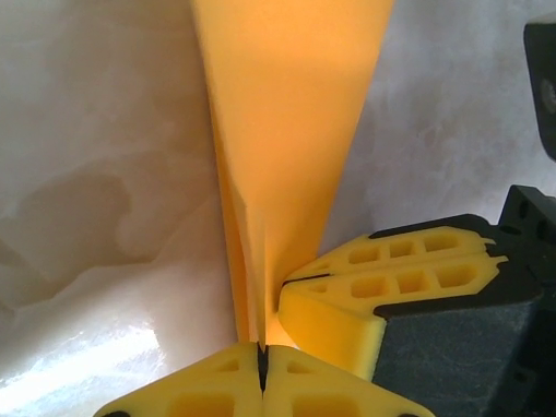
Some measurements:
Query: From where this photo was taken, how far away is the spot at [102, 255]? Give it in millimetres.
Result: approximately 105mm
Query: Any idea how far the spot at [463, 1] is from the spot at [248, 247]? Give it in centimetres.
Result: approximately 15.1cm
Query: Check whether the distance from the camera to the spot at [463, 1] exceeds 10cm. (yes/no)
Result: yes
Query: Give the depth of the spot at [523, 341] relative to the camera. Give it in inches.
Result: approximately 4.2in
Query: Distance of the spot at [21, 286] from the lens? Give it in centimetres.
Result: approximately 9.5cm
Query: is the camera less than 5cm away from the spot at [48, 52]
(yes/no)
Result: no
